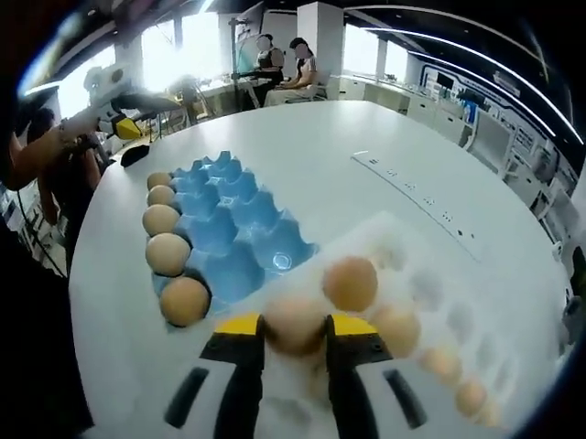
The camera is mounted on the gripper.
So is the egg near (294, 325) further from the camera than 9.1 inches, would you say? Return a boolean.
False
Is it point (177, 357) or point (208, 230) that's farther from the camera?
point (208, 230)
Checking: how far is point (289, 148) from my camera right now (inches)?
13.9
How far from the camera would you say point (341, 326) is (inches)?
3.7
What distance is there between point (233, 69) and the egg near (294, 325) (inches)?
73.3
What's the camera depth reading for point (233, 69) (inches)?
47.2
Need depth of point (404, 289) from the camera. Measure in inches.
5.2
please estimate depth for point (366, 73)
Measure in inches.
160.4
